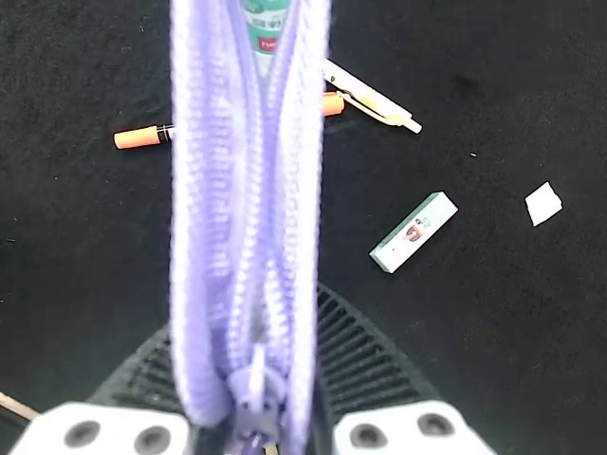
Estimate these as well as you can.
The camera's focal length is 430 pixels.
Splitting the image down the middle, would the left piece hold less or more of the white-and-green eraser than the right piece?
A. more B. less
B
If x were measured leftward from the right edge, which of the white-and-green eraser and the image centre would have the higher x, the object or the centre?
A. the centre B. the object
A
